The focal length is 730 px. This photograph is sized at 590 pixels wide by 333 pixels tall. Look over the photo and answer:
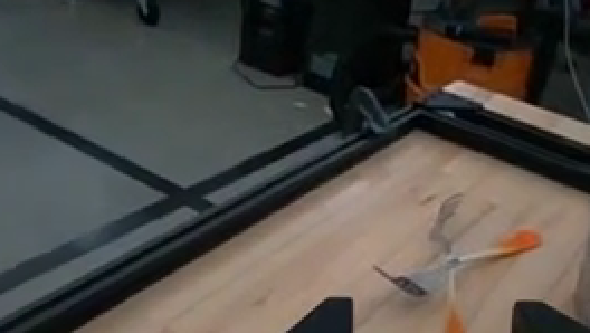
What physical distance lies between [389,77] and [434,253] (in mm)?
2493

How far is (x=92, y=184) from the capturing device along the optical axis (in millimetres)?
2251

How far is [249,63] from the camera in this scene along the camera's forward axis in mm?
3296

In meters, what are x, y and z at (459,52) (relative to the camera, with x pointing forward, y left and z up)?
(2.610, -0.601, 0.413)

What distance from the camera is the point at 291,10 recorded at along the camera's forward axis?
3088 mm

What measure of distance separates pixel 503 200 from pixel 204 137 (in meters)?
2.011

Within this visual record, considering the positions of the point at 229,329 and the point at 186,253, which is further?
the point at 186,253

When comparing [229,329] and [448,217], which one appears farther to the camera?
[448,217]

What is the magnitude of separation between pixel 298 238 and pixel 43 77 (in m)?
2.577

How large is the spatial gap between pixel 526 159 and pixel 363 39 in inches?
89.37

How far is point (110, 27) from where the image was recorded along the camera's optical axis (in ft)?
11.494

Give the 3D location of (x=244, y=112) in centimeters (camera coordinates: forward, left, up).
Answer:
(282.5, 18.2, 20.1)

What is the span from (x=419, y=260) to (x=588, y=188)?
0.240 meters

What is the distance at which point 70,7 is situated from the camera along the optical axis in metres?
3.660

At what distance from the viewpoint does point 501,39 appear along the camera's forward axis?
2.657 metres

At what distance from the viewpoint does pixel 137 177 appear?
2315 mm

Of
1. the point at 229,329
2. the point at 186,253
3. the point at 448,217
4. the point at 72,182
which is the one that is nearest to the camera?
the point at 229,329

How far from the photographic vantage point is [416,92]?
2792 millimetres

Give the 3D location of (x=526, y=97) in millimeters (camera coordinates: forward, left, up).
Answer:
(2779, -910, 272)

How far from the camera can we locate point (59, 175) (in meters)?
2.287

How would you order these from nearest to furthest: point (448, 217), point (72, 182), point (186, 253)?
point (186, 253), point (448, 217), point (72, 182)

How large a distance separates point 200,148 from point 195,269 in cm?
202.7

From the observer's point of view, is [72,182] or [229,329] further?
[72,182]
